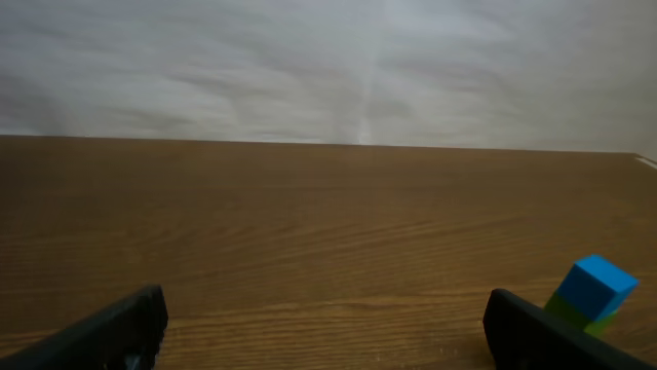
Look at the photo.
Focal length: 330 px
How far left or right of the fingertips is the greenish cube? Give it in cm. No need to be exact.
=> right 18
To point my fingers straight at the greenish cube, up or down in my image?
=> down
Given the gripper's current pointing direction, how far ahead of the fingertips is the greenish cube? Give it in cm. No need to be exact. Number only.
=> 11
